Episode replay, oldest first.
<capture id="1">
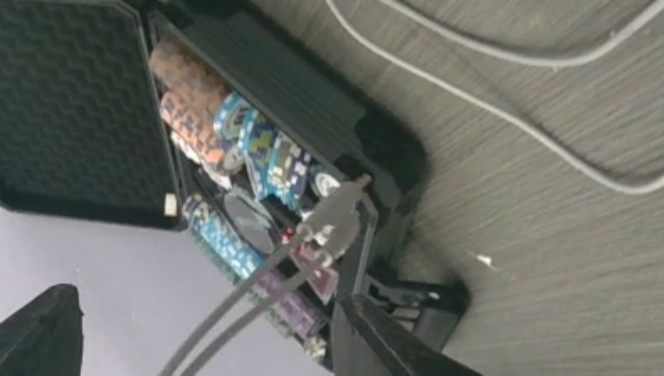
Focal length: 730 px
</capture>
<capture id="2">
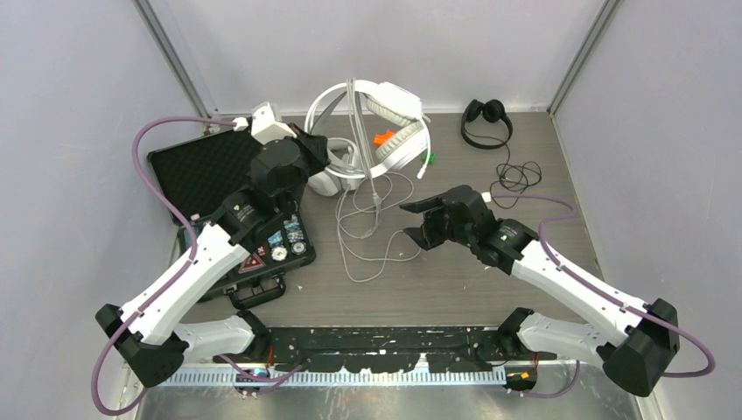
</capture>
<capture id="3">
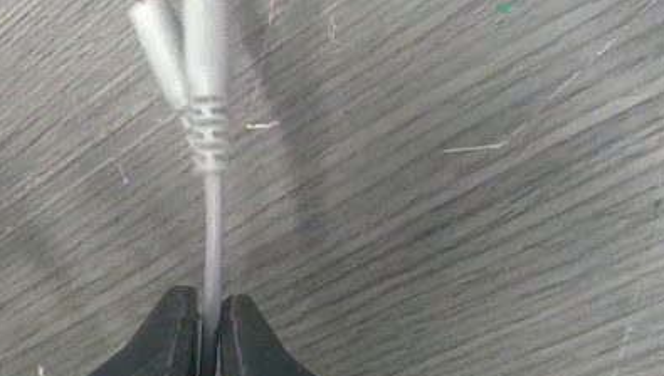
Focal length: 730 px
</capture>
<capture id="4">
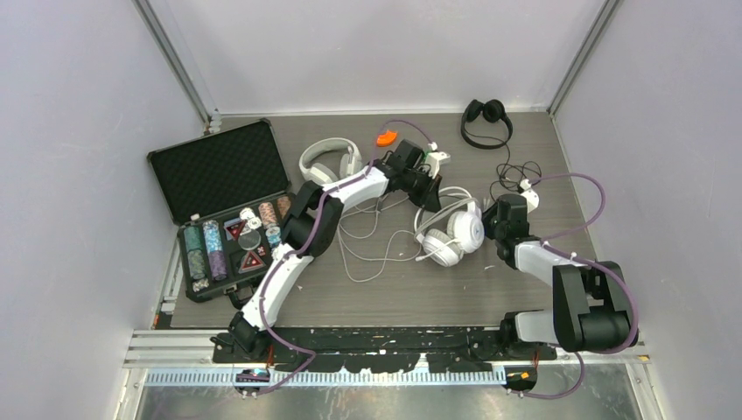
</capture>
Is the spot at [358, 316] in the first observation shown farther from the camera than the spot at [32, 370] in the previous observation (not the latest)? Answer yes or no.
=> No
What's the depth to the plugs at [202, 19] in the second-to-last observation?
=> 15.1 centimetres
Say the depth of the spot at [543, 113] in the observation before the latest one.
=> 14.8 centimetres
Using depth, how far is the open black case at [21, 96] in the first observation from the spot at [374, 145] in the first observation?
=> 33.9 centimetres
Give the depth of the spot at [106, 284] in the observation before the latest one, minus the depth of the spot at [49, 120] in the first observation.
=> -43.8 centimetres
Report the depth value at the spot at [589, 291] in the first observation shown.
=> 40.7 centimetres
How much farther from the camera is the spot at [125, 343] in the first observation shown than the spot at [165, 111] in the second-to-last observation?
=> 58.7 centimetres
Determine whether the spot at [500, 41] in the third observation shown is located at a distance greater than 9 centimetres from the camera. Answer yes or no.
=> Yes
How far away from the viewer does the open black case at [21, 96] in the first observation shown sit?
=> 59.4 centimetres
